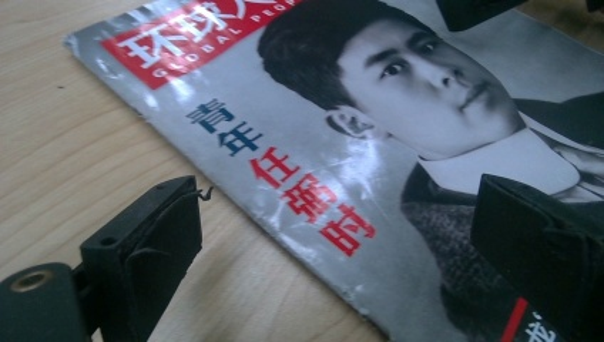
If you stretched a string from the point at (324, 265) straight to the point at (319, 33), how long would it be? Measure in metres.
0.132 m

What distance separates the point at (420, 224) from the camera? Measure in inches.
4.9 in

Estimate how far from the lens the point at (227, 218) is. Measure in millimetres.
123 mm

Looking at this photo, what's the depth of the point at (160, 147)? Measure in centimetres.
13.9 cm

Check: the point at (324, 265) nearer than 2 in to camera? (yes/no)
no

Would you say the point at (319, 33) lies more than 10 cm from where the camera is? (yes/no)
yes

